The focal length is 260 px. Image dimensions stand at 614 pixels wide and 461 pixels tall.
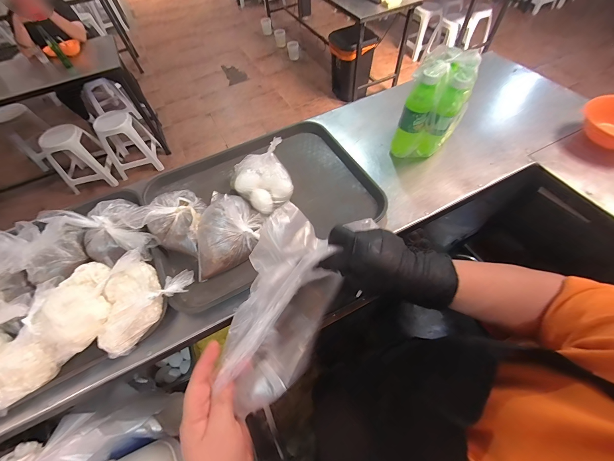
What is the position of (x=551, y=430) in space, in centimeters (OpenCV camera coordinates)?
(17.0, 13.9, 18.1)

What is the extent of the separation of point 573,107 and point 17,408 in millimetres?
1320

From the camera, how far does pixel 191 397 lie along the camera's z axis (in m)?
0.270

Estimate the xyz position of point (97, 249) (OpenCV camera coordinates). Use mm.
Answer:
(-376, 35, 467)

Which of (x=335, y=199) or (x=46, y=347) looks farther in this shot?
(x=335, y=199)

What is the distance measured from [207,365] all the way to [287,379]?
9.0 cm

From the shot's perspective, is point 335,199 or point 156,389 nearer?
point 335,199

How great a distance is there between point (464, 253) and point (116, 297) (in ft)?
3.365

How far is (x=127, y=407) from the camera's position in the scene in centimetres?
58.2

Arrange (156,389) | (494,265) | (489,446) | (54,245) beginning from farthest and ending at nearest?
(156,389)
(54,245)
(494,265)
(489,446)

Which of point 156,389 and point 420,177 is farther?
point 156,389

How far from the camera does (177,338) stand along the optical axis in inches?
17.02

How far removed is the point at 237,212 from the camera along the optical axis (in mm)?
462

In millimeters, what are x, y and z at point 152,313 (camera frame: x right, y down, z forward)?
(-238, 128, 400)

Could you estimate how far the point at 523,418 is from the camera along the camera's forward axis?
0.643 feet

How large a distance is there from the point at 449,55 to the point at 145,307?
0.710 meters

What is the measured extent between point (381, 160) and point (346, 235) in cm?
36.7

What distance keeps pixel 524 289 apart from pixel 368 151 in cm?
43.7

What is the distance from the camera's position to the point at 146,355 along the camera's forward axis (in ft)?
1.380

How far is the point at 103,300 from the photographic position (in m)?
0.404

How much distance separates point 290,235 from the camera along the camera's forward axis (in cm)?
35.5

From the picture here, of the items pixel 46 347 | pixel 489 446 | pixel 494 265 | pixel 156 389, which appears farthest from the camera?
pixel 156 389

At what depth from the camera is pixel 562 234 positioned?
0.825 metres
